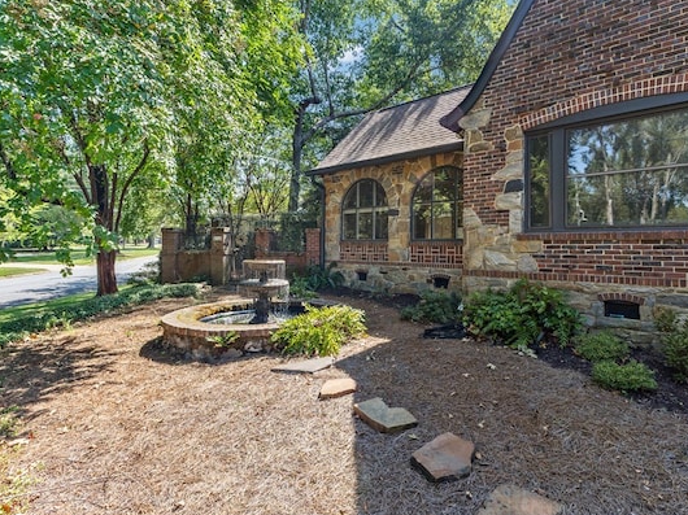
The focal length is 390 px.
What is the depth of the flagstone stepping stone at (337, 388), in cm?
367.6
